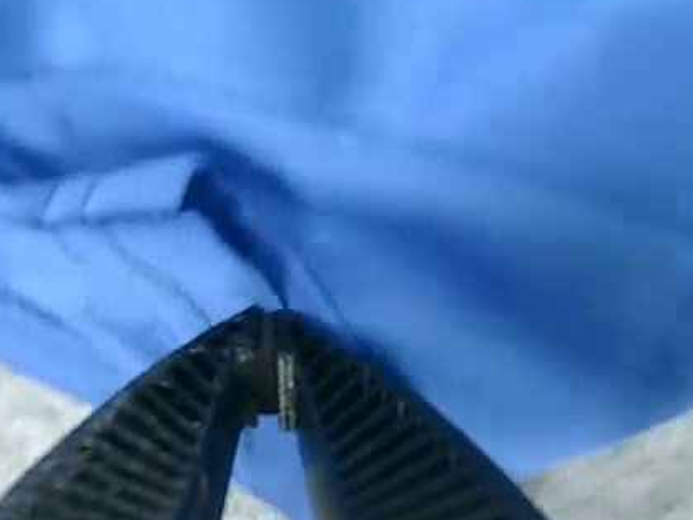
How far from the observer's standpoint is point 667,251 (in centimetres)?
11.8

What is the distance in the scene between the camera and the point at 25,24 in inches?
4.19

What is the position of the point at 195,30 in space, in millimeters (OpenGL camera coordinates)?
(-21, 32, -105)

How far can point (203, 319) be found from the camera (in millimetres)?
126

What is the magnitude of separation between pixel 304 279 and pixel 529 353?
0.040 meters

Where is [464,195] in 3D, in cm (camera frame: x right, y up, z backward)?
(1.8, 1.0, -11.5)

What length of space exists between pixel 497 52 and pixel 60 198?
0.069 meters

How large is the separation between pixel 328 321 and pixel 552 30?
2.24 inches

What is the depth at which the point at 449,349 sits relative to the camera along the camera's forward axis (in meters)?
0.129

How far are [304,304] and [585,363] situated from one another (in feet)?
0.160

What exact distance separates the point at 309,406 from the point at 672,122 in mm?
65

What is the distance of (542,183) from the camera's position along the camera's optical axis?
0.372ft

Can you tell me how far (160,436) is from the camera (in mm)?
98

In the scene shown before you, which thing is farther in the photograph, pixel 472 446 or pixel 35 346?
pixel 35 346

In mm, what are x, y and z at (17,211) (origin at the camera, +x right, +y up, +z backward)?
(-51, 8, -116)

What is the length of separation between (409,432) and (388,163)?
4.0 cm

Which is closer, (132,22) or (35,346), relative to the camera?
(132,22)

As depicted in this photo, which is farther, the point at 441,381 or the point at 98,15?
the point at 441,381

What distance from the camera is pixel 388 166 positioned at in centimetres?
11.4

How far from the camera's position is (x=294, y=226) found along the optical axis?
0.392 feet

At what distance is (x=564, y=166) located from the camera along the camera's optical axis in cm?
11.2
